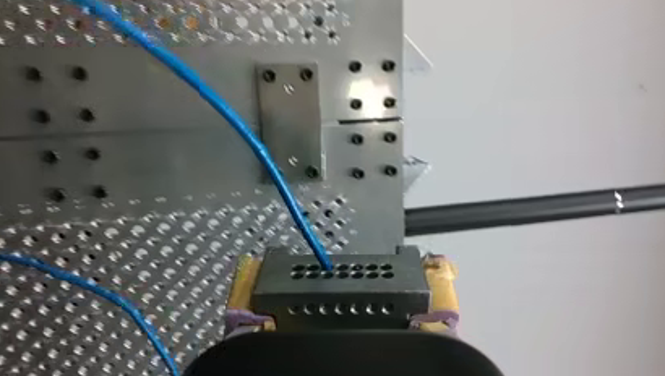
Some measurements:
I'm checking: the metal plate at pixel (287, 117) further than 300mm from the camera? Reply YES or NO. YES.
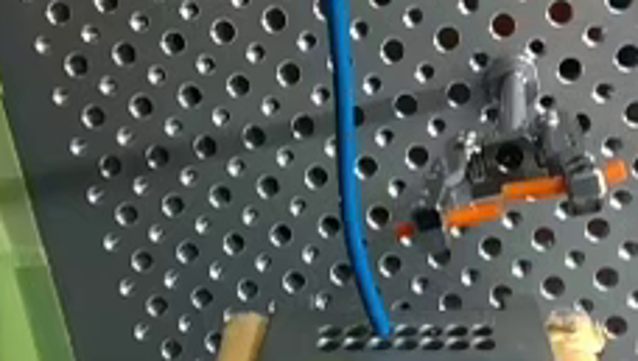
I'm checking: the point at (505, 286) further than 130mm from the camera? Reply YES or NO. YES.
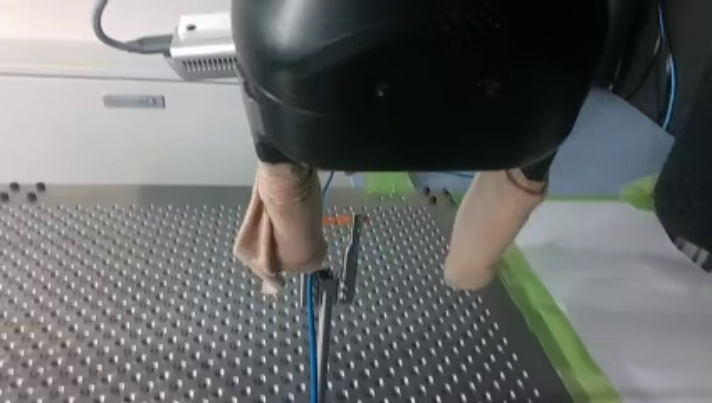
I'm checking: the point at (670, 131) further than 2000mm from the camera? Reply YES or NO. NO.
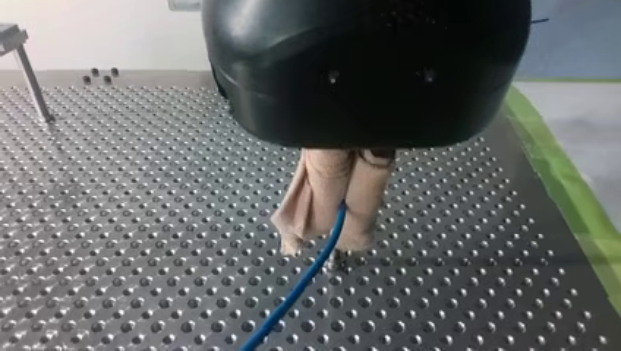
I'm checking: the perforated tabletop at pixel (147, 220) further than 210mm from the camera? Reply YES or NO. YES.
